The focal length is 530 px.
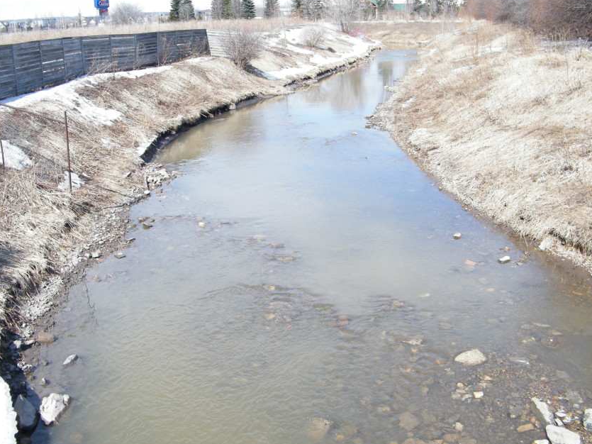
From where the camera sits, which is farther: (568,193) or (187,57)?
(187,57)

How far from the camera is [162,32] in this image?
1022 inches

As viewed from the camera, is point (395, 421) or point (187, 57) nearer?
point (395, 421)

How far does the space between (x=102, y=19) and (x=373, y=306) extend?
59.0 meters

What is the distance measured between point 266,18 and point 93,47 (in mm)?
50472

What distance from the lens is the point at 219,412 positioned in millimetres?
5613

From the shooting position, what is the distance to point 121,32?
3250cm

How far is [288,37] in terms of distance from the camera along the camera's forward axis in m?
42.9

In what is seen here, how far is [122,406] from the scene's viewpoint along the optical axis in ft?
18.8

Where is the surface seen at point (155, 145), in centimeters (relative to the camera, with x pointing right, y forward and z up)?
(-447, 1673, 245)

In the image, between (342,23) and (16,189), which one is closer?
(16,189)

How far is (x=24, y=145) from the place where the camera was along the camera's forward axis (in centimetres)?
1214

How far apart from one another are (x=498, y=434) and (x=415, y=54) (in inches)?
1864

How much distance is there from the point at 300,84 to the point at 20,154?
2102 centimetres

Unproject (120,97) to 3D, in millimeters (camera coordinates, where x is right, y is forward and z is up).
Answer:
(-6333, 18990, 4502)

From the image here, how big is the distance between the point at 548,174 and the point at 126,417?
893cm

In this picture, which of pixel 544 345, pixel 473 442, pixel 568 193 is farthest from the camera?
pixel 568 193

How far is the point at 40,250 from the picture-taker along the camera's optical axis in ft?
28.4

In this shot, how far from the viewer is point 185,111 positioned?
20354 millimetres

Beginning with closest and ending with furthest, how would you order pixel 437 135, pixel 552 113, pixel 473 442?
1. pixel 473 442
2. pixel 552 113
3. pixel 437 135

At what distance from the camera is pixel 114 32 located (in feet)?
105

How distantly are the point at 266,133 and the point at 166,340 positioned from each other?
12374mm

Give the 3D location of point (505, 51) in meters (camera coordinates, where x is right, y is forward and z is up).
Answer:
(9.04, 22.75, 7.35)
